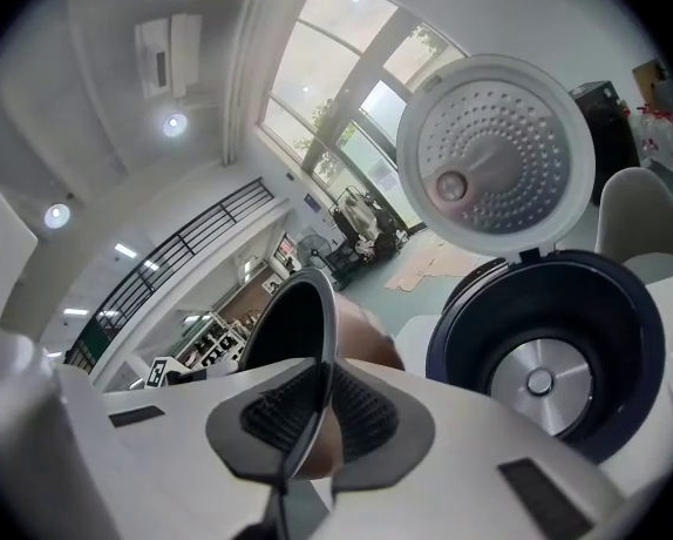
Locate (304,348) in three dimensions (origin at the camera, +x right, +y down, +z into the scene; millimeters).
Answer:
(-33, 82, 176)

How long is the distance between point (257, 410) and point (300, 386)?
0.103 ft

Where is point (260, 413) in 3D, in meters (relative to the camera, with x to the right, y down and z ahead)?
(-0.033, 0.063, 0.062)

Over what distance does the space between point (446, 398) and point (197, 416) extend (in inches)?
3.74

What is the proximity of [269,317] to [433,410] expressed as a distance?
17.2 centimetres

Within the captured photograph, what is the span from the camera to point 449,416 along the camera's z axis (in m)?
0.046

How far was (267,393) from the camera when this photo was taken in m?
0.065

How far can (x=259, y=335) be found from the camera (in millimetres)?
186

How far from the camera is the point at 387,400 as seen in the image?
62 millimetres

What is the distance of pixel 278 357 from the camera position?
0.593ft

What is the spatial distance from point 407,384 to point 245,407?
69mm

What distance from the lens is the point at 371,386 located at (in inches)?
2.79

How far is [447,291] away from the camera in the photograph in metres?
1.649

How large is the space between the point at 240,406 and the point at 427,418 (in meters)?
0.070

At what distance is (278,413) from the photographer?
0.072m

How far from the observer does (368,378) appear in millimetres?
77

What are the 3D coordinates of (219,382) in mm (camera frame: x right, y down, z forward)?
(-53, 52, 65)
